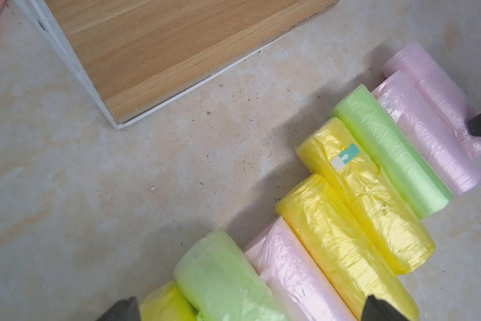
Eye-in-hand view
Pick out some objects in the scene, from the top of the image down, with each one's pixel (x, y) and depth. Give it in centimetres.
- green plastic bag roll: [370, 126], 22.8 cm
- yellow plastic bag roll: [331, 152], 21.3 cm

